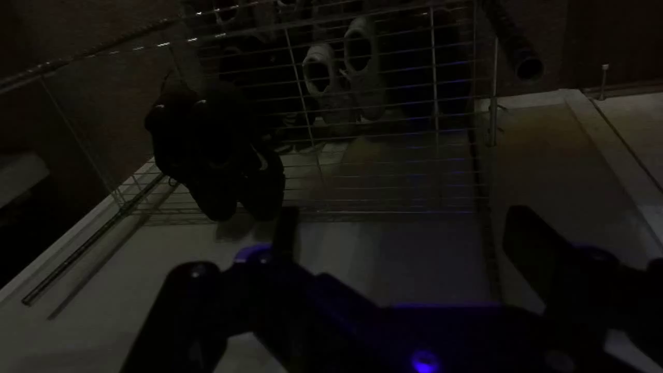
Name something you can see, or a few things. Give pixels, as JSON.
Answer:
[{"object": "wire rack", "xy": [383, 211]}]

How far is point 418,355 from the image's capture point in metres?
0.071

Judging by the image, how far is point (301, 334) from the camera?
99 mm
